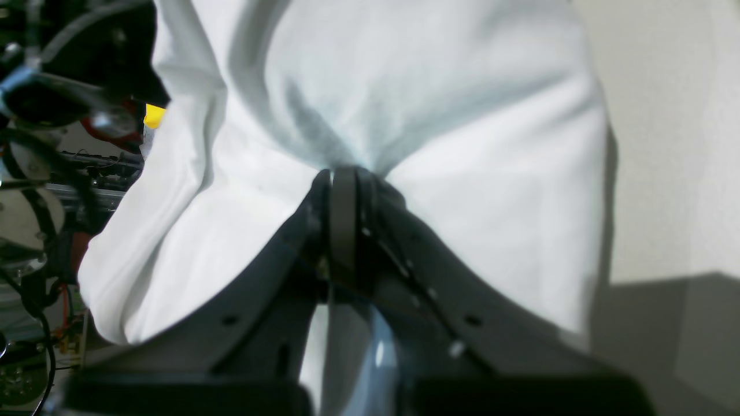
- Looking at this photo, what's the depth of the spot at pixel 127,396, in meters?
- Its depth is about 0.037 m.
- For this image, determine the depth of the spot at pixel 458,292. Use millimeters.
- 66 mm, roughly.
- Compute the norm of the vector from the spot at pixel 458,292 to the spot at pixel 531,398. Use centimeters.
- They're about 2.9 cm apart.
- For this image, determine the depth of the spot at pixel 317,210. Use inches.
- Its depth is about 3.7 in.
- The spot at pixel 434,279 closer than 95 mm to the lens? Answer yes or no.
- Yes
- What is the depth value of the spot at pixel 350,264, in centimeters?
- I'd say 9.4 cm.
